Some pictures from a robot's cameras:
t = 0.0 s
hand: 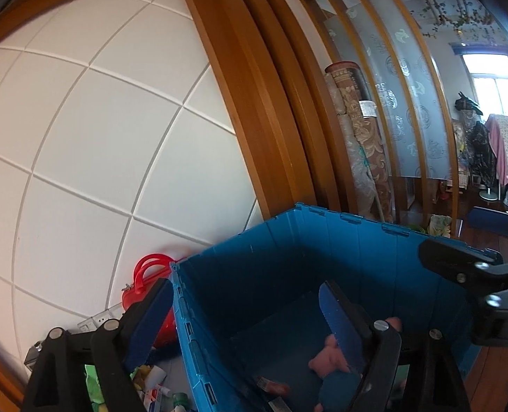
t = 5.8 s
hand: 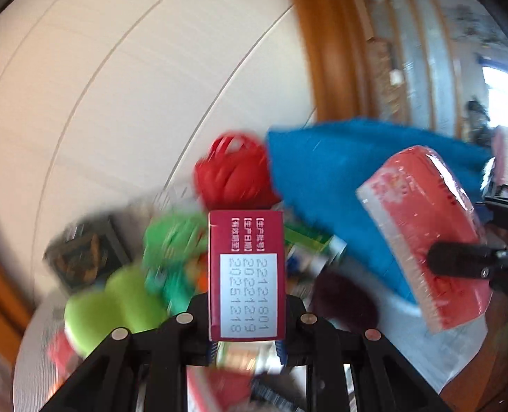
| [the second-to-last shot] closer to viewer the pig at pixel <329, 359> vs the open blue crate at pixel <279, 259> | the pig |
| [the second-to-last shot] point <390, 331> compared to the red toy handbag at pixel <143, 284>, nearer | point <390, 331> |
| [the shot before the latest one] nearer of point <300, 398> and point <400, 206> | point <300, 398> |
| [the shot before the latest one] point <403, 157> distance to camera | 108.0 cm |
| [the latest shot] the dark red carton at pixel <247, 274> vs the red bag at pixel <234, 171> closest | the dark red carton |
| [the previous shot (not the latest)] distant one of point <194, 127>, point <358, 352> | point <194, 127> |
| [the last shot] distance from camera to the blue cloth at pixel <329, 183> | 42.9 cm |
